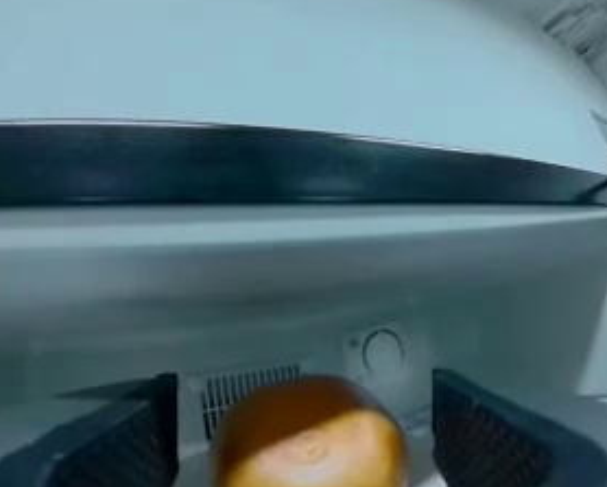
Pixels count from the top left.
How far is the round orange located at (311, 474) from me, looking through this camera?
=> 6.7 centimetres.
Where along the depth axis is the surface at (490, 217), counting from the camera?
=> 9.5 centimetres.
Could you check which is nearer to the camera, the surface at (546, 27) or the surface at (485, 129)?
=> The surface at (485, 129).
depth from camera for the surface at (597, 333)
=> 17.4 centimetres.
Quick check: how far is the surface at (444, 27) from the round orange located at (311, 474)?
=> 181.9 centimetres.
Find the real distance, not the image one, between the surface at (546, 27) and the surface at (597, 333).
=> 310.5 centimetres.
